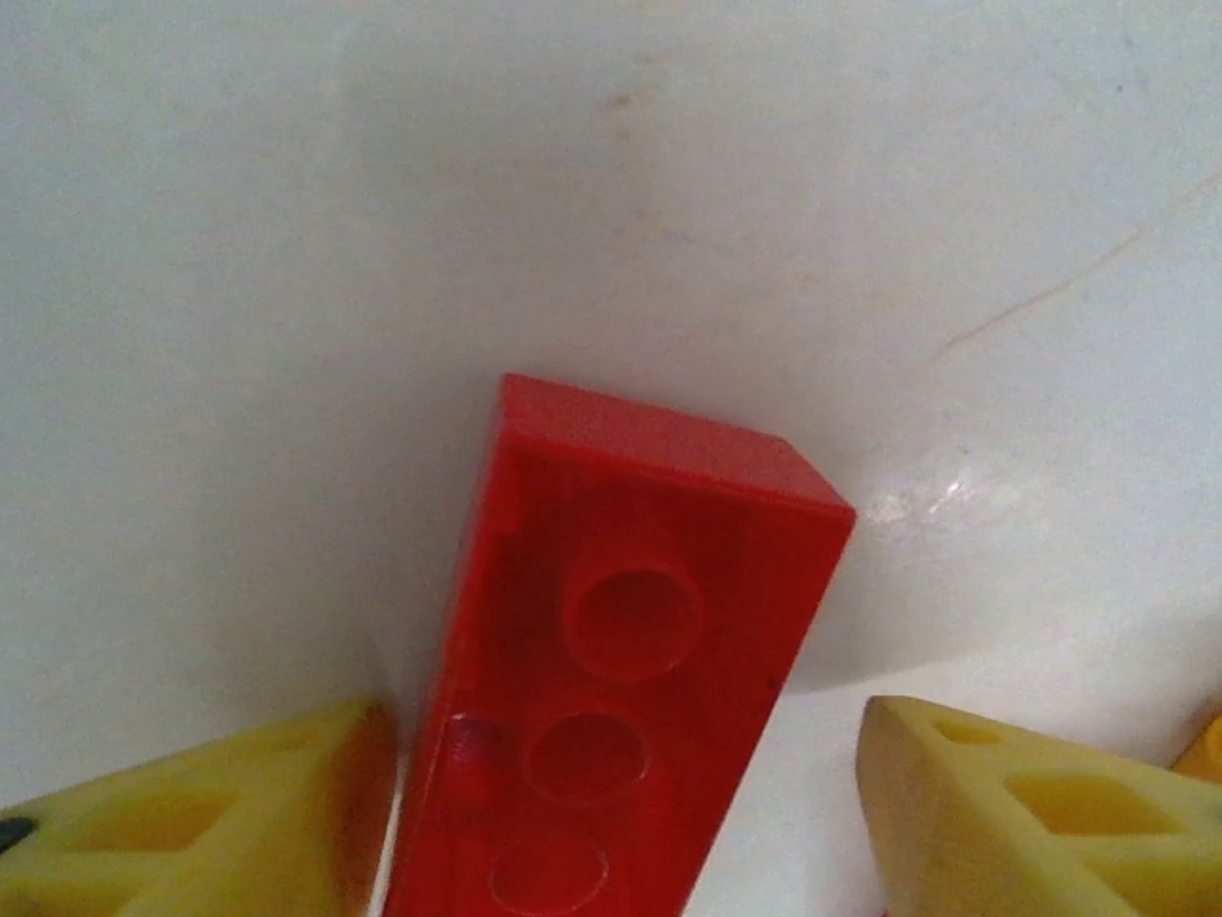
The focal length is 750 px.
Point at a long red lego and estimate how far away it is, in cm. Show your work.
Position in the image: (629, 688)
Edge pixels: (446, 643), (765, 719)
Size in pixels = √((765 − 446)² + (719 − 643)²) = 328 px
True size ≈ 3.2 cm
Depth = focal length × true size / size in pixels = 750 × 3.2 / 328 = 7.3 cm
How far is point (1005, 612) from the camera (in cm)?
10.1
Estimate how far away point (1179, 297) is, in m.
0.09
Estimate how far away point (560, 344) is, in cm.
7.9
